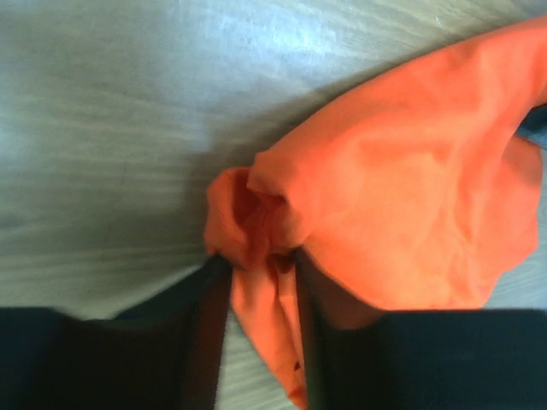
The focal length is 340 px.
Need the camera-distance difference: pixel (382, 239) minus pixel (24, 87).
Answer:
9.1 cm
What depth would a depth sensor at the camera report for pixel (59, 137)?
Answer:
10.3 cm
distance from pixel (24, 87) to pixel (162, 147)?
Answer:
4.2 cm
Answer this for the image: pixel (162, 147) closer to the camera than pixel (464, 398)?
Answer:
no
